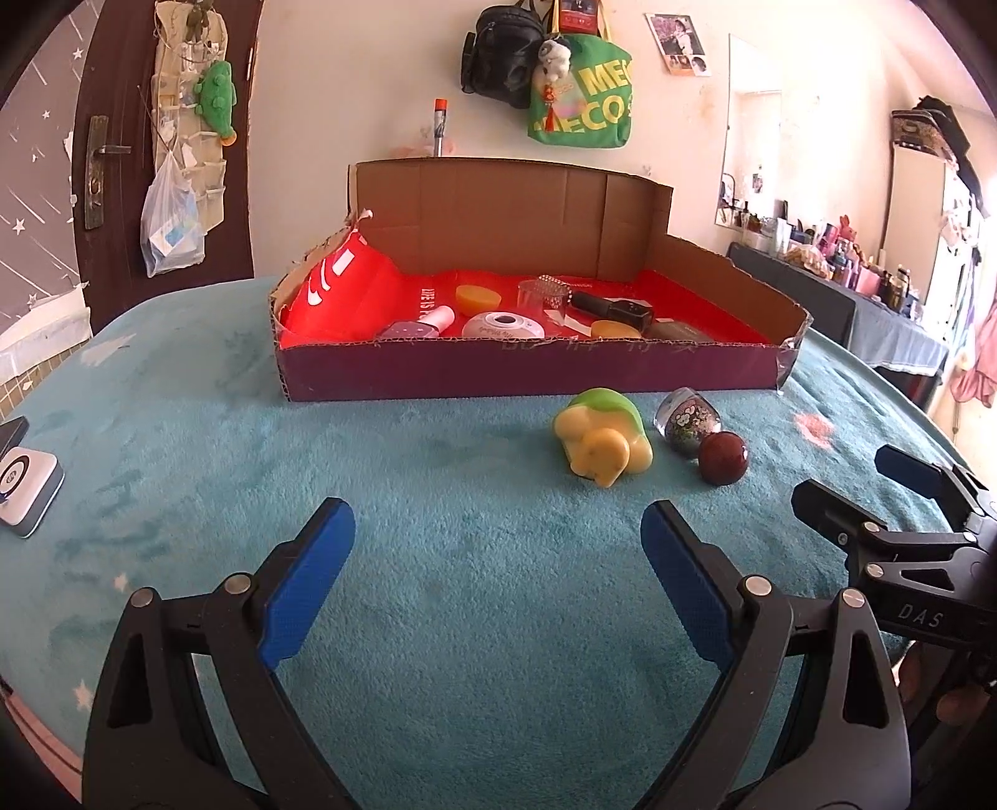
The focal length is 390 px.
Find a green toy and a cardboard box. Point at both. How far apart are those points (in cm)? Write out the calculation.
Green toy: at (600, 428), depth ~ 15.5 cm
Cardboard box: at (514, 217), depth ~ 39.9 cm
Difference across the image ~ 21.6 cm
Depth difference = 39.9 - 15.5 = 24.4 cm
Total distance = sqrt(difference across the image**2 + depth difference**2) = sqrt(21.6**2 + 24.4**2) = 32.6 cm
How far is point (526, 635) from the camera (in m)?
0.103
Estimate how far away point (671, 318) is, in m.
0.357
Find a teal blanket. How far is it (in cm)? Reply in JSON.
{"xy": [496, 650], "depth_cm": 9.8}
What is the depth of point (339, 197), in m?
1.104
